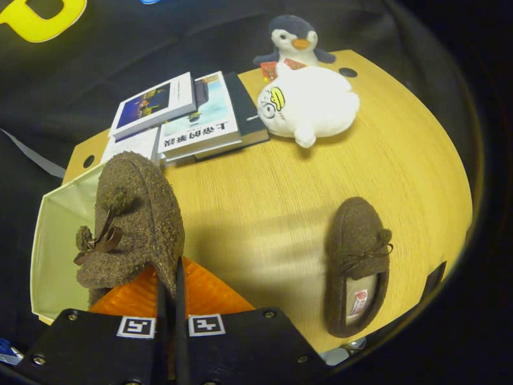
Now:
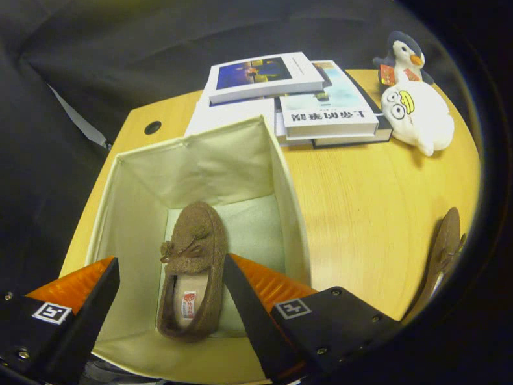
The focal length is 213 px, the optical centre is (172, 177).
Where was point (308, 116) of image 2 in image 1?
[176, 139]
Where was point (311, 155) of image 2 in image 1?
[192, 168]
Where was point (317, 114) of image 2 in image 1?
[184, 136]
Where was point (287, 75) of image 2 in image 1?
[166, 104]
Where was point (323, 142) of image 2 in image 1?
[201, 155]
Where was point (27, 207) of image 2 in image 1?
[8, 238]
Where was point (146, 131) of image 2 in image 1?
[84, 165]
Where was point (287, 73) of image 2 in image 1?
[167, 101]
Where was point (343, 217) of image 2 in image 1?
[214, 218]
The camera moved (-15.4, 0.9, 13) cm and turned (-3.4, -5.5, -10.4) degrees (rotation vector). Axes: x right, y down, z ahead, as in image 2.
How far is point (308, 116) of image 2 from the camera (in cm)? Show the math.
Same point in image 1: (176, 139)
Lens distortion: too large to triangulate
Depth ≈ 28.4 cm
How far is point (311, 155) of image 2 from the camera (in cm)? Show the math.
Same point in image 1: (192, 168)
Lens distortion: too large to triangulate
Depth ≈ 32.3 cm
